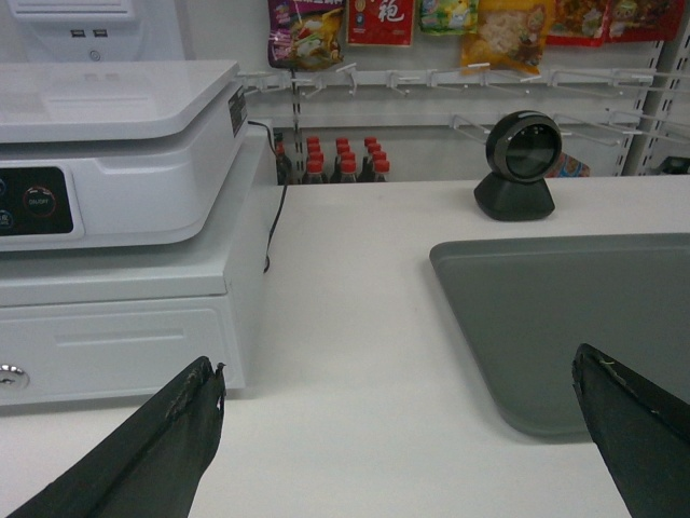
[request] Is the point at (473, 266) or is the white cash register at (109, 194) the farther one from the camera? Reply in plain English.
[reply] As for the point at (473, 266) and the white cash register at (109, 194), the farther away is the point at (473, 266).
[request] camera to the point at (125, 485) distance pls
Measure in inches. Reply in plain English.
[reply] The camera sees the point at (125, 485) at a depth of 2.6 inches.
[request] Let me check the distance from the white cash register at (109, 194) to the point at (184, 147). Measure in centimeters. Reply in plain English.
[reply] The distance of the white cash register at (109, 194) from the point at (184, 147) is about 4.9 centimeters.
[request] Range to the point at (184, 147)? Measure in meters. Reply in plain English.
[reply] In this image, the depth of the point at (184, 147) is roughly 0.250 meters.
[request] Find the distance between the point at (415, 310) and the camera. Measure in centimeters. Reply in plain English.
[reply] The estimated depth of the point at (415, 310) from the camera is 41.4 centimeters.
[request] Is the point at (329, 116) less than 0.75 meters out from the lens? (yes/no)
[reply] no
